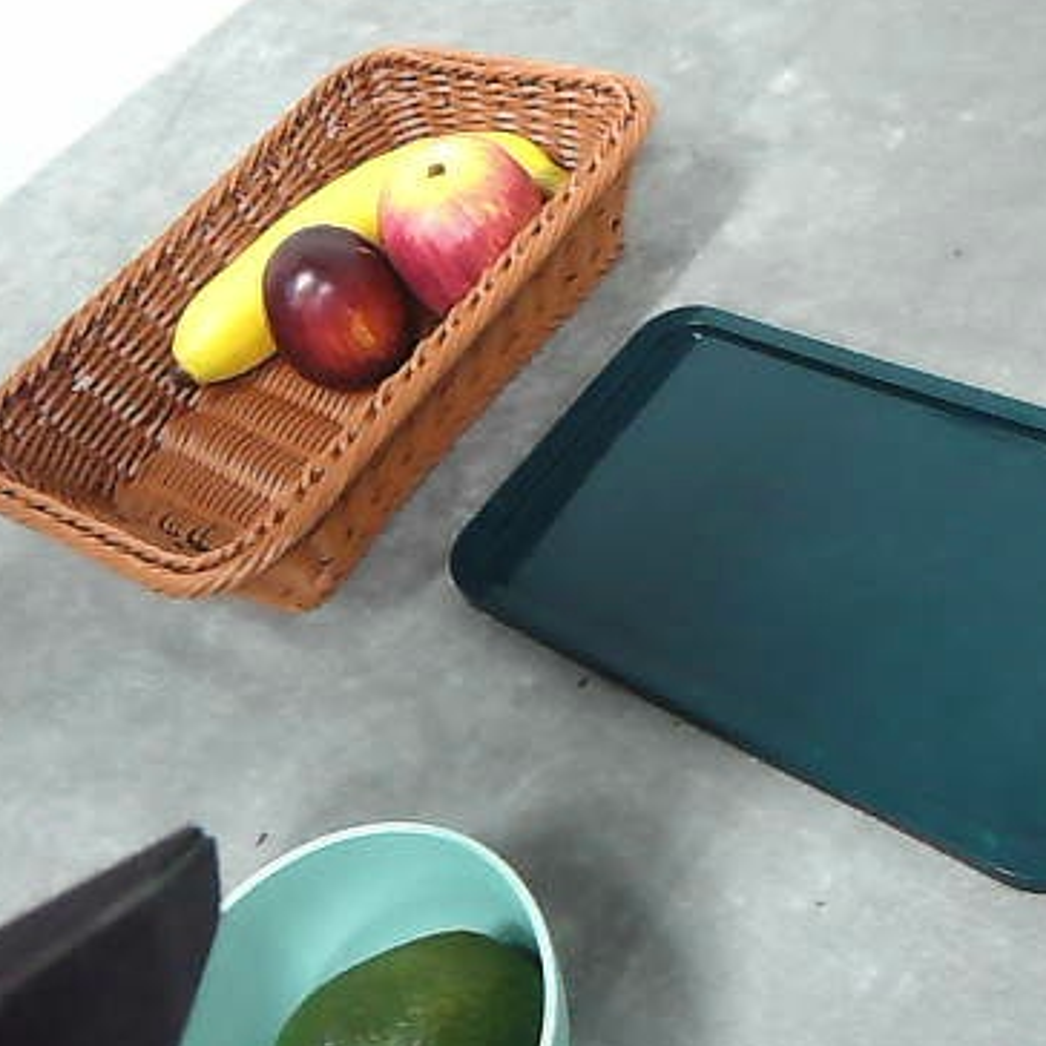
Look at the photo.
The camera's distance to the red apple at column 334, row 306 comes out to 52.4 centimetres.
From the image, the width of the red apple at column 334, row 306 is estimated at 5.4 centimetres.
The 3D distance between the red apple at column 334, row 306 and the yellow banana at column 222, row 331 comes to 6.9 centimetres.
